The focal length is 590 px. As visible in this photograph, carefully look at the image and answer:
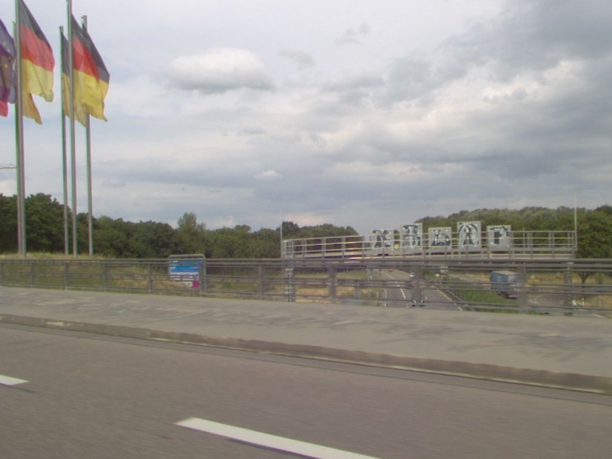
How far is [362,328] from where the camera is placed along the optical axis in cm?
1033

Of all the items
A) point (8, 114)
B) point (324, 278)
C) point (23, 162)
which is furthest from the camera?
point (8, 114)

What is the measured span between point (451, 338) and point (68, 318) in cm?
830

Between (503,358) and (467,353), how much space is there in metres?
0.50

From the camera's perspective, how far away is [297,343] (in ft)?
29.5

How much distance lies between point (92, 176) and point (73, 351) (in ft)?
136

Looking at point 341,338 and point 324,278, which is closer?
point 341,338

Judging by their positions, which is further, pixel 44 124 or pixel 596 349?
pixel 44 124

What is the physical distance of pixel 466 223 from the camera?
35924 millimetres

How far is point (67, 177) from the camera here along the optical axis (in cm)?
5059

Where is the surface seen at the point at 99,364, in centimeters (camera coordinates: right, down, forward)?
(-291, 184, 841)

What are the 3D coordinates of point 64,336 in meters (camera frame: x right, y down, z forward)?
(-4.63, 1.99, 11.46)

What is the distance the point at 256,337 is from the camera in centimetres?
966

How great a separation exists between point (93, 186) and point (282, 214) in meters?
19.5

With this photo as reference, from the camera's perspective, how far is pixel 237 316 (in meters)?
12.5

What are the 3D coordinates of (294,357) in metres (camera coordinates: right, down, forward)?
(-0.17, 1.86, 8.85)

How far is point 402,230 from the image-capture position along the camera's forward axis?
120 feet

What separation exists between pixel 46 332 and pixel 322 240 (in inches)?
988

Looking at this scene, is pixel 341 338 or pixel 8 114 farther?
pixel 8 114

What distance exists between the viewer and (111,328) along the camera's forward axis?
38.3 feet

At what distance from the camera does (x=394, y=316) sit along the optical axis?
38.4 ft

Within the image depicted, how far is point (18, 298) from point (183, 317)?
27.0 feet

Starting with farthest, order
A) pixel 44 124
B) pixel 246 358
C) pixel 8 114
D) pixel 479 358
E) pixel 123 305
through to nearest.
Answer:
1. pixel 44 124
2. pixel 8 114
3. pixel 123 305
4. pixel 246 358
5. pixel 479 358
